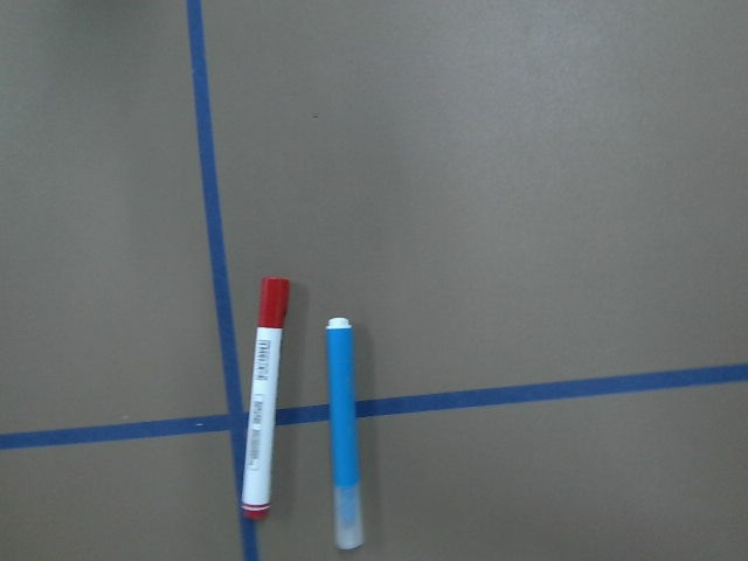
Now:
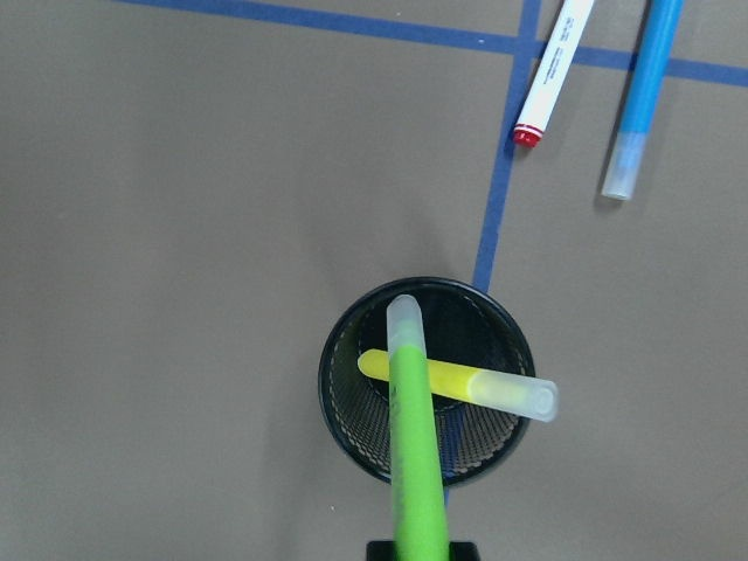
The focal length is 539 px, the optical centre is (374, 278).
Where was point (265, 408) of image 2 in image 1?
out of view
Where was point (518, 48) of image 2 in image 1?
[231, 423]
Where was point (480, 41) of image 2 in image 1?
[199, 424]
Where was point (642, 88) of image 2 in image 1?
[336, 445]
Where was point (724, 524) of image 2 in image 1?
out of view
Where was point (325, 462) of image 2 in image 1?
out of view
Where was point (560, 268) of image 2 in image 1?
out of view
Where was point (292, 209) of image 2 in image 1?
out of view
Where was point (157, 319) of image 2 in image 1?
out of view
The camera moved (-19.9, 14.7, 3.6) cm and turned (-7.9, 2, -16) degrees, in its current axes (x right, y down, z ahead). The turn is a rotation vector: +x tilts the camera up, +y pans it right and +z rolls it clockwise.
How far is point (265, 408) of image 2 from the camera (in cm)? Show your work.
Match in image 1: out of view, so can't triangulate
Depth by eye ~ 32.8 cm
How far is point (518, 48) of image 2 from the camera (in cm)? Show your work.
Match in image 1: (231, 423)
Lens distortion: small
Corrected for the turn = (231, 423) rotated by (7.9, -2, 16) degrees = (190, 301)
Disparity in x = 190 - 518 = -328 px
Pixels from centre = 190 - 374 = -184 px
Depth = (focal length * move right - pixels from centre * move ahead) / disparity = (539 * (-19.9) - (-184) * 3.6) / (-328) = (-10726.1 - (-662.4)) / (-328) = -10063.7 / (-328) = 30.7 cm
